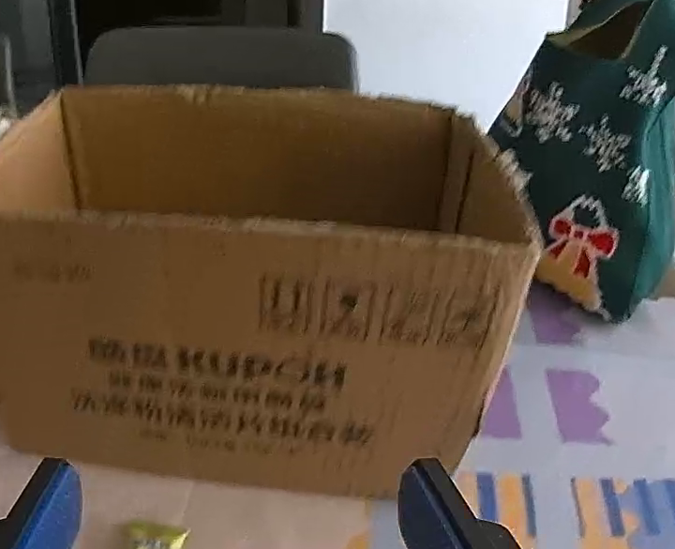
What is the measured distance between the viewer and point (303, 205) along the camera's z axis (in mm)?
335

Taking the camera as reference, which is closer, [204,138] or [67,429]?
[67,429]

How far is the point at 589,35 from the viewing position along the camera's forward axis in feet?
1.220

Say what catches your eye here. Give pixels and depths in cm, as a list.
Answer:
- patterned tablecloth [653,507]: 27.3 cm
- cardboard box [232,340]: 20.8 cm

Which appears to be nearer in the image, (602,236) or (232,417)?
(232,417)

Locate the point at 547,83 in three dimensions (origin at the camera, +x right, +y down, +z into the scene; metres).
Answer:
(0.144, -0.128, 0.356)

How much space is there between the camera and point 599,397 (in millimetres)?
344

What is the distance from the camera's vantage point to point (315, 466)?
0.252 m

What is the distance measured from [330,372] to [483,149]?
0.131 m

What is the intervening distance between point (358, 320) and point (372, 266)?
0.023 metres

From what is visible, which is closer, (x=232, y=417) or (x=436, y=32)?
(x=232, y=417)

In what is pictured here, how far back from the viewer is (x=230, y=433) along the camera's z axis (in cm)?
24.0

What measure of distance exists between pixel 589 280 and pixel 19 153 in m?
0.366

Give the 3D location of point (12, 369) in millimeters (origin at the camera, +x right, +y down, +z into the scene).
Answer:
(-142, 41, 224)

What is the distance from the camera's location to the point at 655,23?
0.339 m

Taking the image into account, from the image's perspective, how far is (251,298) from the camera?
0.643ft

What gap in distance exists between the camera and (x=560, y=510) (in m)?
0.273

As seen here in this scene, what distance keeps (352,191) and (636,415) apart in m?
0.230
